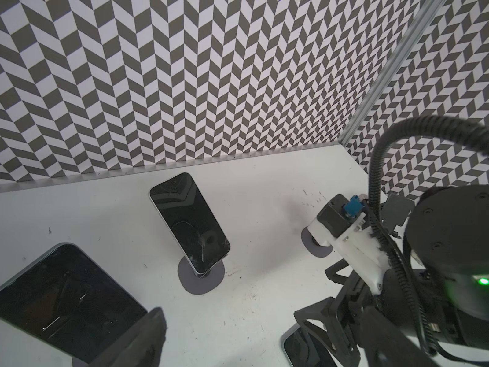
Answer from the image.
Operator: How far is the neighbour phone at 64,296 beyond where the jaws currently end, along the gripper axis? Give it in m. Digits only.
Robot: 0.088
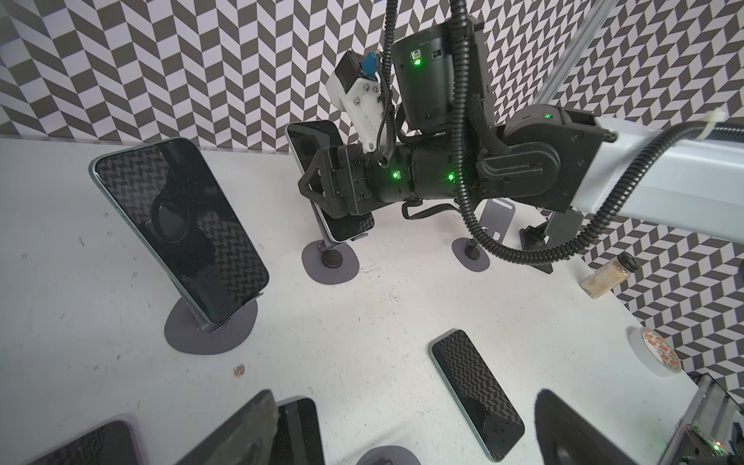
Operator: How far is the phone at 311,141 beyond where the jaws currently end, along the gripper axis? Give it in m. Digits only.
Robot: 0.302
